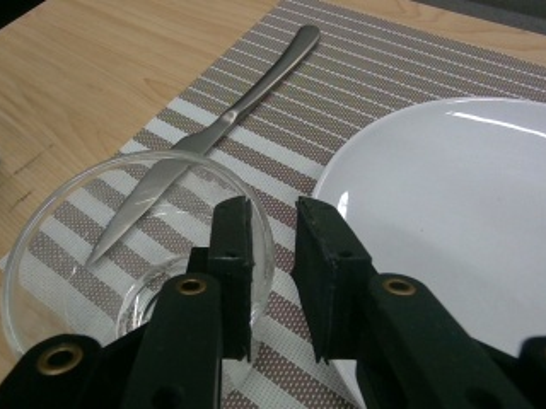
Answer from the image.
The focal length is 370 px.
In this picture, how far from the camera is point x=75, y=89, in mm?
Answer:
Roughly 256 mm from the viewpoint.
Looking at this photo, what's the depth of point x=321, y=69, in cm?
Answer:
That's 26.3 cm.
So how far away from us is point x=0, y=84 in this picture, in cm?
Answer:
It's about 26.2 cm away.
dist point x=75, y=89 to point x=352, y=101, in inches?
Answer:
About 7.7 in, straight-line.
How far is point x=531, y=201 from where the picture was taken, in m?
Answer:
Maybe 0.199 m.
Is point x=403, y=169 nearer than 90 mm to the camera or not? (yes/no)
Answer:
No
